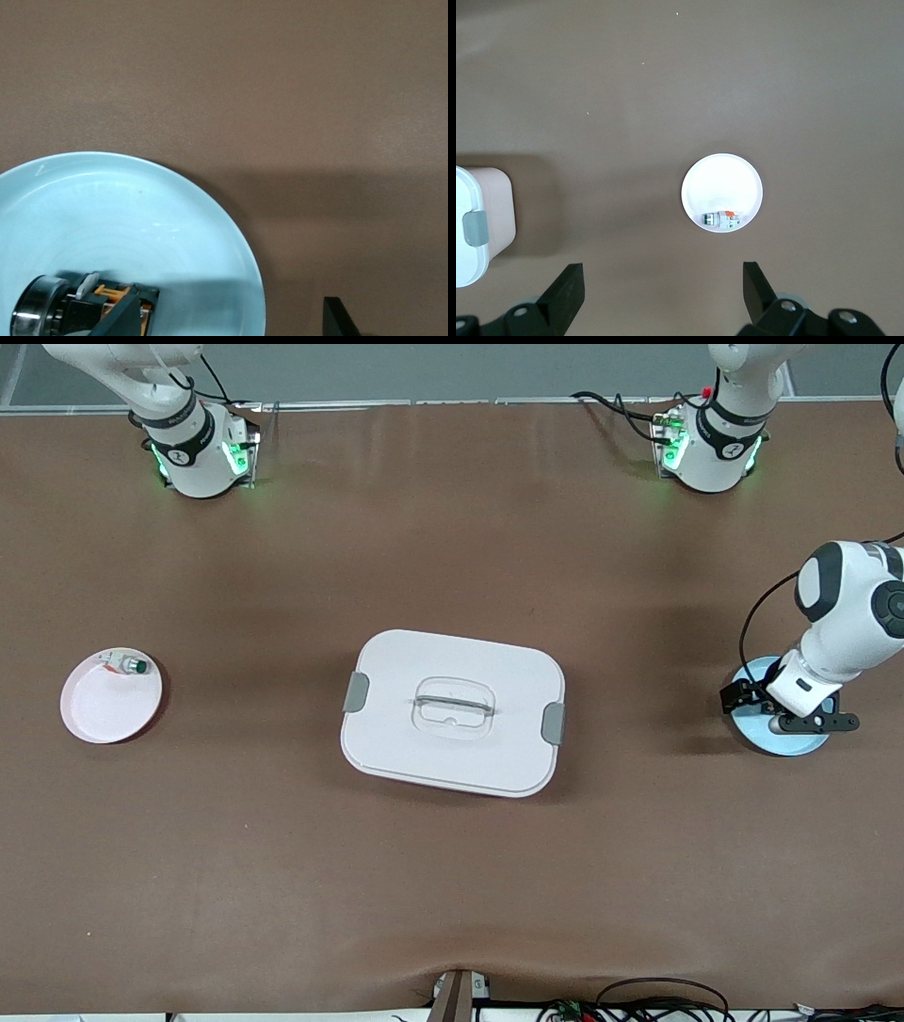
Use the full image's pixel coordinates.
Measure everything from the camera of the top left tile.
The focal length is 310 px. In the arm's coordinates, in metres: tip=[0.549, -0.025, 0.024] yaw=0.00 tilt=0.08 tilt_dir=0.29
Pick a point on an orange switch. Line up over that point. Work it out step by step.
Orange switch: pixel (72, 308)
Going straight down, the gripper lands at: (230, 296)
Error right in the image ~ -0.082 m
Error up in the image ~ 0.007 m (as if seen from straight overhead; perspective puts the point's pixel below the landing spot)
Image right, in the arm's axes = (cos(yaw), sin(yaw)) = (cos(0.00), sin(0.00)) = (1.000, 0.000)
Image up, in the arm's axes = (-sin(yaw), cos(yaw)) = (0.000, 1.000)
Move = error right * image right + error up * image up = -0.082 * (1.000, 0.000) + 0.007 * (0.000, 1.000) = (-0.082, 0.007) m
Target = tip + move = (0.549, -0.025) + (-0.082, 0.007) = (0.467, -0.018) m
Length of the move = sqrt((-0.082)**2 + 0.007**2) = 0.082 m
Already lined up (within 0.02 m)? 0.082 >= 0.02, so no
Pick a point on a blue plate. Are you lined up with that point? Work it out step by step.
Blue plate: pixel (112, 217)
Going straight down, the gripper lands at: (230, 296)
Error right in the image ~ -0.069 m
Error up in the image ~ 0.051 m
Image right, in the arm's axes = (cos(yaw), sin(yaw)) = (cos(0.00), sin(0.00)) = (1.000, 0.000)
Image up, in the arm's axes = (-sin(yaw), cos(yaw)) = (0.000, 1.000)
Move = error right * image right + error up * image up = -0.069 * (1.000, 0.000) + 0.051 * (0.000, 1.000) = (-0.069, 0.051) m
Target = tip + move = (0.549, -0.025) + (-0.069, 0.051) = (0.480, 0.026) m
Length of the move = sqrt((-0.069)**2 + 0.051**2) = 0.086 m
Lined up (within 0.02 m)? 0.086 >= 0.02, so no
